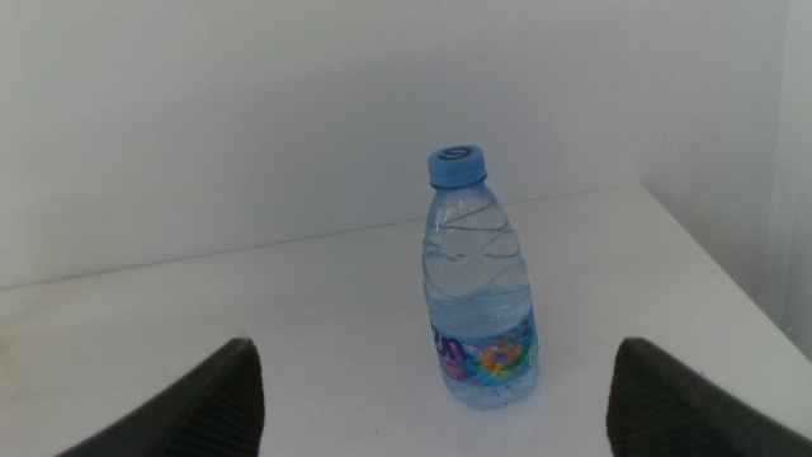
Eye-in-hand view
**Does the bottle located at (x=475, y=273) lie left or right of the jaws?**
right

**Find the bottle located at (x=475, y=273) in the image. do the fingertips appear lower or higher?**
lower

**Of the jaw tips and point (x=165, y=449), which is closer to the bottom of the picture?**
point (x=165, y=449)

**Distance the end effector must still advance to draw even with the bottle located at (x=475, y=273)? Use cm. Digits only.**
20.1

